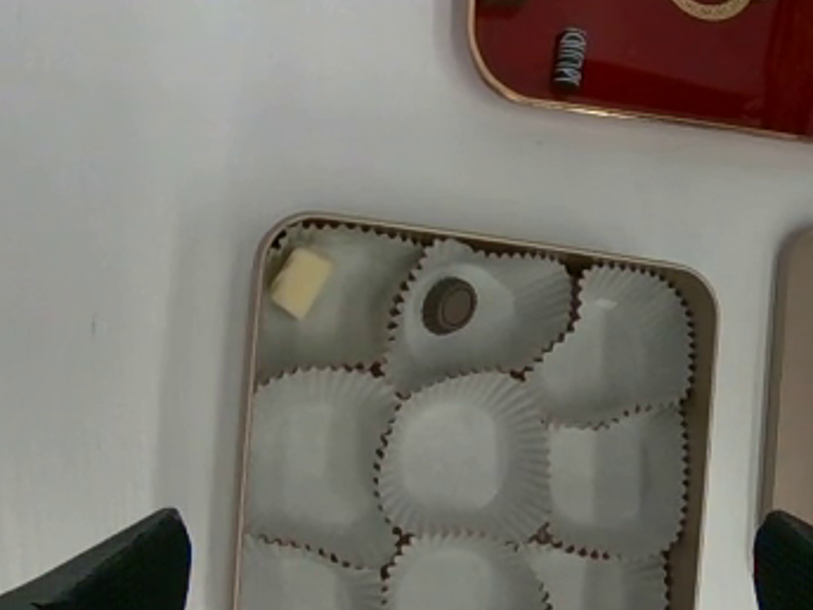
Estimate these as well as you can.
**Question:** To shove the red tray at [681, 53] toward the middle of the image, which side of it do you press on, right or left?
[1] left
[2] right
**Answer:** 2

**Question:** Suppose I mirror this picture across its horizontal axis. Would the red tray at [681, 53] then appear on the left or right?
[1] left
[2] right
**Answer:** 2

